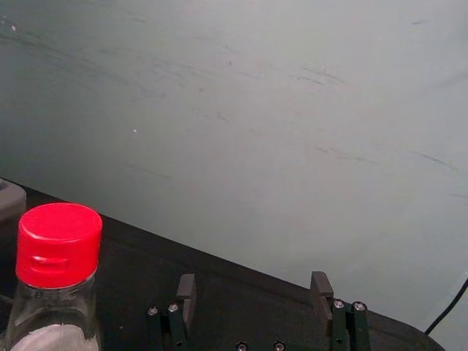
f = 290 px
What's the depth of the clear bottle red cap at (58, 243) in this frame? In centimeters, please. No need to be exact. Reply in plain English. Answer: The estimated depth of the clear bottle red cap at (58, 243) from the camera is 10 cm.
